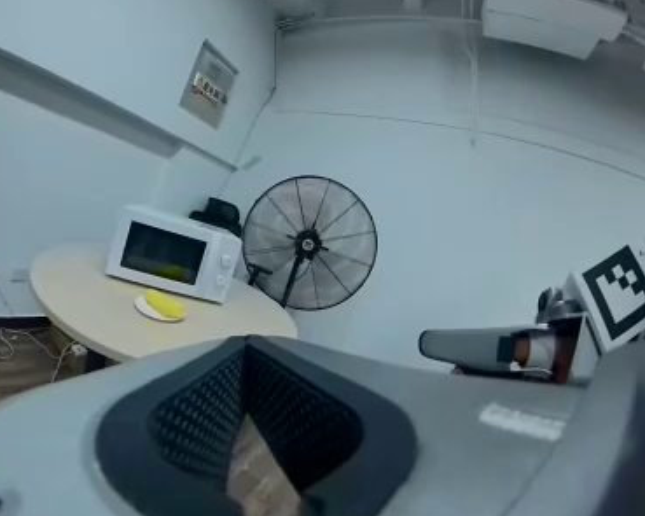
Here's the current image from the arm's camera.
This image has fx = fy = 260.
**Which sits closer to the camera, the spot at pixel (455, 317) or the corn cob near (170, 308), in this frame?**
The corn cob near (170, 308) is nearer the lens.

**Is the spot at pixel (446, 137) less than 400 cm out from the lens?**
yes

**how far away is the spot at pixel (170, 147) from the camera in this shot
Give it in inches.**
Estimated at 61.5 in.

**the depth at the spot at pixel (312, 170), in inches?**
Maybe 80.5 in.

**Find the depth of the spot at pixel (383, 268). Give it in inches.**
The depth is 75.0 in.

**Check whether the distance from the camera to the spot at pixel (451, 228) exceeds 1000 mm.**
yes

